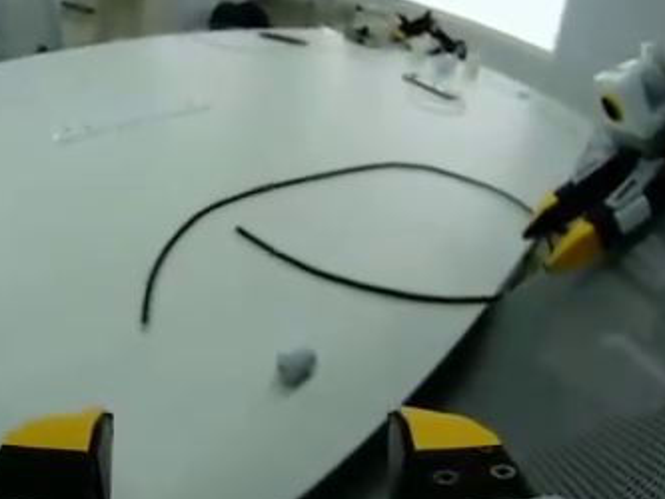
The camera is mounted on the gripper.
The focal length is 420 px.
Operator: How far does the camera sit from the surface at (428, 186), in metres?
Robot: 0.651
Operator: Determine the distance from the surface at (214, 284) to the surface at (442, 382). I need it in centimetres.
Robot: 23.6
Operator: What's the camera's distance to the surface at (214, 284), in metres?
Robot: 0.387
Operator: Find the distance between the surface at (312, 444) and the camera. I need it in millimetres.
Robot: 288
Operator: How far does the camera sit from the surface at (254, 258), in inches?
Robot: 16.9
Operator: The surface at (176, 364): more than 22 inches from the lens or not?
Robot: No
